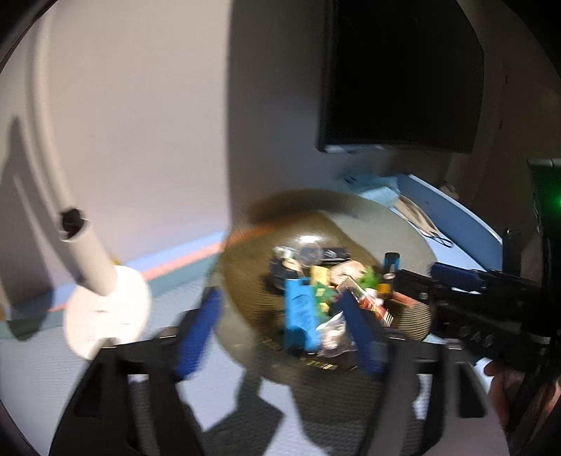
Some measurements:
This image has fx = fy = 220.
[request] Straight-line distance, point (x=193, y=146) to the blue block at (x=298, y=309)?
(A) 2.5 cm (B) 11.4 cm (C) 24.4 cm (D) 5.4 cm
[reply] (C) 24.4 cm
[request] Straight-line distance, point (x=284, y=376) to point (x=129, y=151)?
(A) 32.4 cm (B) 22.8 cm
[reply] (A) 32.4 cm
[request] Straight-line distance, point (x=215, y=407) to point (x=270, y=101)?
(A) 61.0 cm (B) 25.1 cm (C) 16.1 cm (D) 39.1 cm
[reply] (D) 39.1 cm
[request] Straight-line distance, point (x=343, y=235) to point (x=236, y=165)?
(A) 11.0 cm (B) 20.5 cm
[reply] (B) 20.5 cm
[request] Find the depth of the blue block at (x=298, y=309).
(A) 9.8 cm (B) 16.4 cm
[reply] (B) 16.4 cm
[request] Which one is more in the foreground, point (x=129, y=151) or point (x=236, y=165)?
(A) point (x=236, y=165) (B) point (x=129, y=151)
[reply] (B) point (x=129, y=151)
[request] Next: point (x=270, y=101) or point (x=343, y=235), which is closer to the camera?
(A) point (x=343, y=235) (B) point (x=270, y=101)
[reply] (B) point (x=270, y=101)
